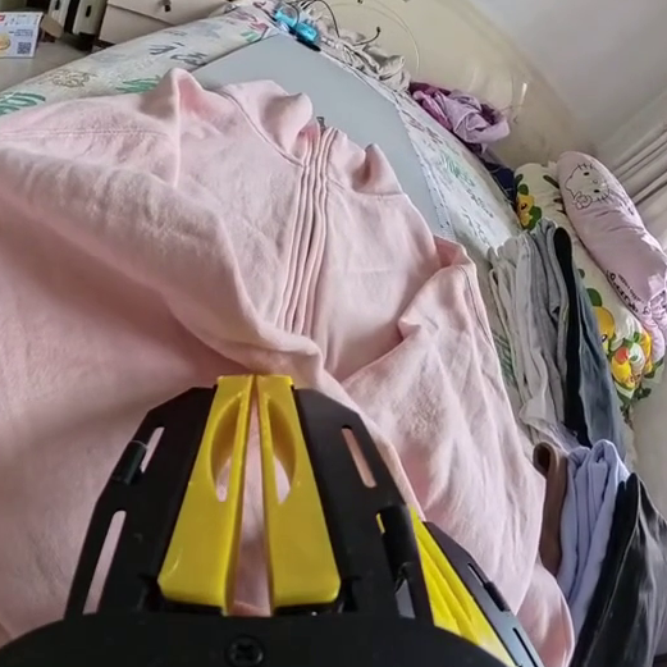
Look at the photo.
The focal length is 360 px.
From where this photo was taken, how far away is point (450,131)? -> 169.4 centimeters.
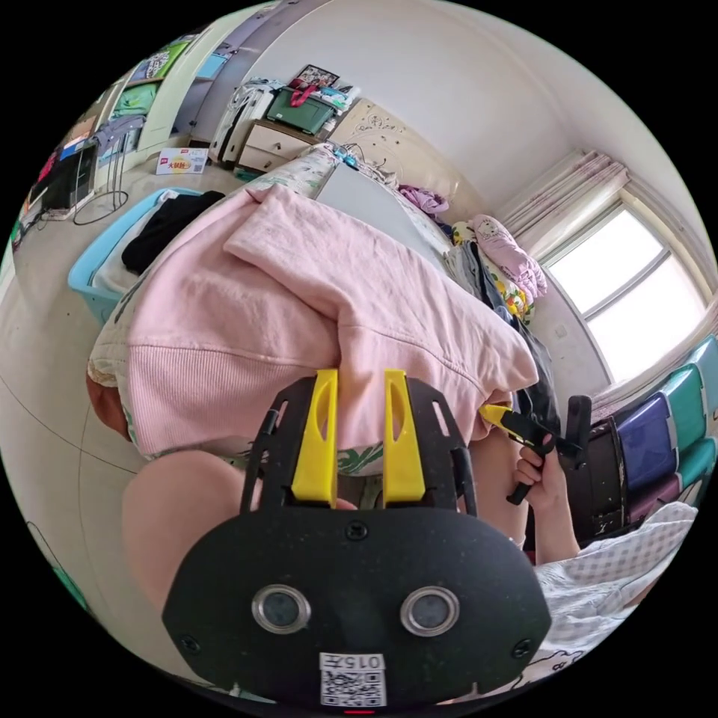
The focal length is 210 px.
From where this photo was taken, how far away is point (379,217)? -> 57.2 centimeters.
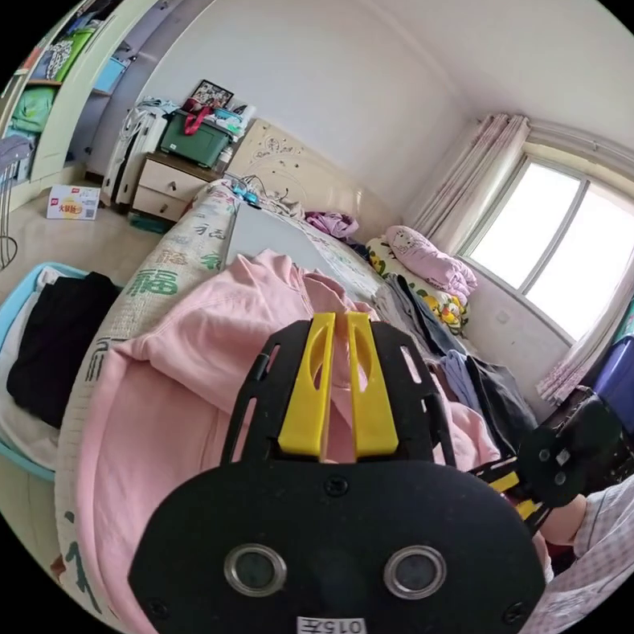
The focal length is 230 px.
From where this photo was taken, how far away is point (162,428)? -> 18.7 centimeters.
